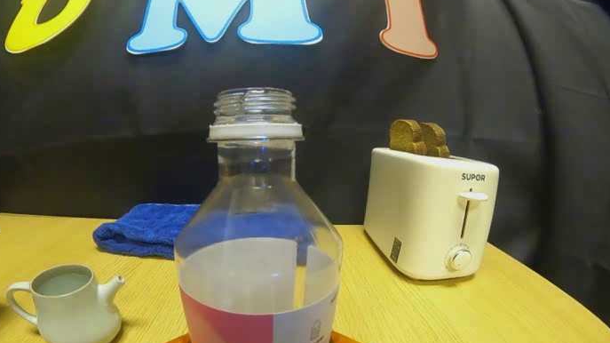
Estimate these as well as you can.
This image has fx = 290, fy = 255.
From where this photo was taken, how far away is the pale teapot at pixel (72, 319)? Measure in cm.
12.2 cm
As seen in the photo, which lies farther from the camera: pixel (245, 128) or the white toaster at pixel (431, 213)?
the white toaster at pixel (431, 213)
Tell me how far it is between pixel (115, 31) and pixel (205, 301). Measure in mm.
611 mm
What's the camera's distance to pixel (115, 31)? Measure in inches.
16.1 in
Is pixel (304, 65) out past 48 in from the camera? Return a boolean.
false
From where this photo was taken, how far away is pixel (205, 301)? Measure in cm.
6.8 cm
